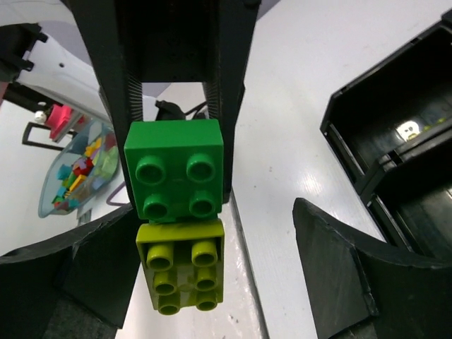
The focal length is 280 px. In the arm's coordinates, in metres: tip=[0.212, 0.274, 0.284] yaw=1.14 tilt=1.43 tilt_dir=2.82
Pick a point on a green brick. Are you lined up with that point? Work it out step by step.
Green brick: at (174, 177)
Where the gripper would land if lowered straight down: (221, 202)
Offset right in the picture ≈ 0.025 m, ignoring height (the point only appears left of the landing spot because of the viewpoint)
Offset up in the picture ≈ -0.016 m, ignoring height (the point only appears above the landing spot because of the viewpoint)
Picture right, in the arm's axes = (cos(yaw), sin(yaw)) = (cos(1.14), sin(1.14)) = (0.418, 0.909)
Picture up, in the arm's axes = (-sin(yaw), cos(yaw)) = (-0.909, 0.418)
Move = offset right × picture right + offset up × picture up = 0.025 × (0.418, 0.909) + (-0.016) × (-0.909, 0.418) = (0.025, 0.016) m
Target = tip + move = (0.212, 0.274) + (0.025, 0.016) = (0.237, 0.290) m
Length of the move = √(0.025² + 0.016²) = 0.030 m
Lined up (within 0.02 m)? 0.030 ≥ 0.02, so no
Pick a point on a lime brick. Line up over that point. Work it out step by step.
Lime brick: at (181, 268)
Where the gripper would land if lowered straight down: (221, 202)
Offset right in the picture ≈ 0.006 m, ignoring height (the point only appears left of the landing spot because of the viewpoint)
Offset up in the picture ≈ -0.039 m
Picture right, in the arm's axes = (cos(yaw), sin(yaw)) = (cos(1.14), sin(1.14)) = (0.418, 0.909)
Picture up, in the arm's axes = (-sin(yaw), cos(yaw)) = (-0.909, 0.418)
Move = offset right × picture right + offset up × picture up = 0.006 × (0.418, 0.909) + (-0.039) × (-0.909, 0.418) = (0.038, -0.011) m
Target = tip + move = (0.212, 0.274) + (0.038, -0.011) = (0.250, 0.263) m
Length of the move = √(0.038² + (-0.011)²) = 0.040 m
Lined up before the move (within 0.02 m)? 0.040 ≥ 0.02, so no
